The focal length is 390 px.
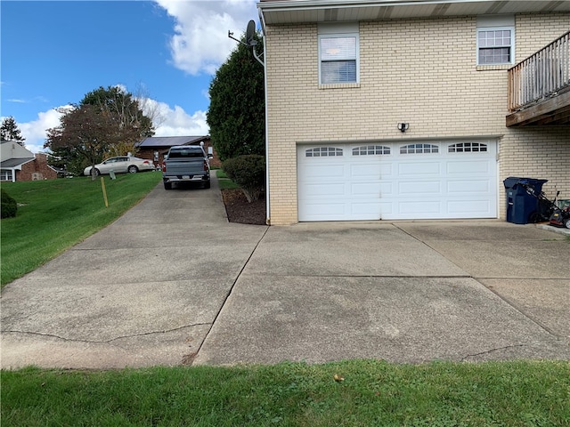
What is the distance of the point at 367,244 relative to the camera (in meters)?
7.91

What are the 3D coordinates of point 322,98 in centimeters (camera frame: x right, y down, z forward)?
(105, -320, 1079)

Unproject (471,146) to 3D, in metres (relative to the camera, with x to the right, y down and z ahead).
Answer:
(5.24, -1.89, 10.93)

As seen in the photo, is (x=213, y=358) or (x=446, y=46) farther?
(x=446, y=46)

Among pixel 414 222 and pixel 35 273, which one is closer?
pixel 35 273

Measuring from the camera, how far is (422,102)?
10.7 m

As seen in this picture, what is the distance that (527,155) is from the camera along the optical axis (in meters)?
10.7

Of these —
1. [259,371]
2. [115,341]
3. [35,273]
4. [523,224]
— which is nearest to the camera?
[259,371]

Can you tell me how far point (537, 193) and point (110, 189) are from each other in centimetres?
1901

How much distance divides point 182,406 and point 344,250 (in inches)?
202

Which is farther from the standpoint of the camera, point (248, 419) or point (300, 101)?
point (300, 101)

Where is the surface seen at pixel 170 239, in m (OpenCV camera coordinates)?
(-2.62, 0.60, 8.91)

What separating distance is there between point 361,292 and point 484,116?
26.4ft

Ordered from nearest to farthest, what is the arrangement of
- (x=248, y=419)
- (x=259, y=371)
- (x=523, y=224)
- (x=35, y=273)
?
1. (x=248, y=419)
2. (x=259, y=371)
3. (x=35, y=273)
4. (x=523, y=224)

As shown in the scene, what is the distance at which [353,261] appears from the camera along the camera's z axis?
650 centimetres

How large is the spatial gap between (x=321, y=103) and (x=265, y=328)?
8.12 m

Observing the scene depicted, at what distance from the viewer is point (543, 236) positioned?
8.54 metres

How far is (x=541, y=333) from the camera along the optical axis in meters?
3.76

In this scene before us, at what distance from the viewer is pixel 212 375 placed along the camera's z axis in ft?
9.79

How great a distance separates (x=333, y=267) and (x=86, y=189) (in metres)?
20.2

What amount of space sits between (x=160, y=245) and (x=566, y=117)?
1020 cm

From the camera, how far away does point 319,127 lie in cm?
1084

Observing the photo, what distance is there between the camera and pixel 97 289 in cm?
542
